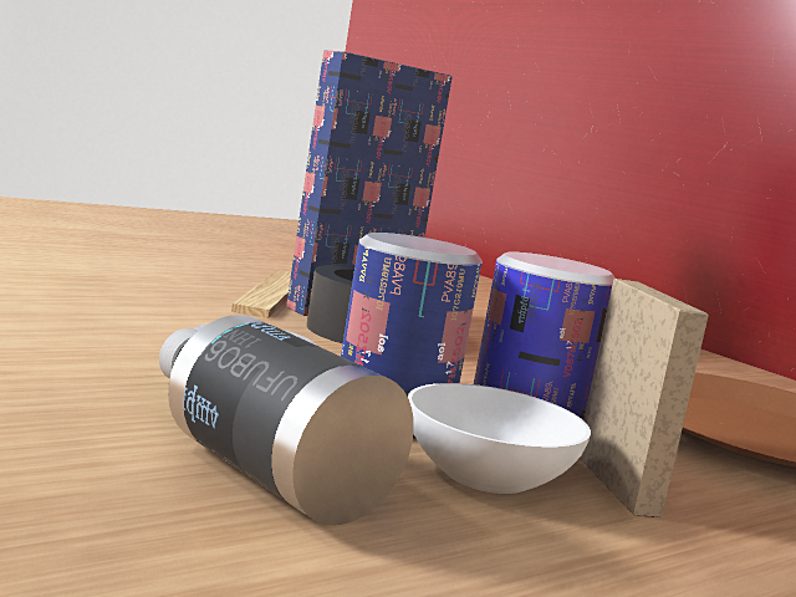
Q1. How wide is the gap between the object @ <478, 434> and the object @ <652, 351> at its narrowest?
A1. 2.1cm

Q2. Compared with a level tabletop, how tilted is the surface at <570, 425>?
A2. 78 degrees

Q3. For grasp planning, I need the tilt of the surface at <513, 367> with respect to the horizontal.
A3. 90 degrees

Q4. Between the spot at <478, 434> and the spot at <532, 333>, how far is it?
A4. 6.6cm

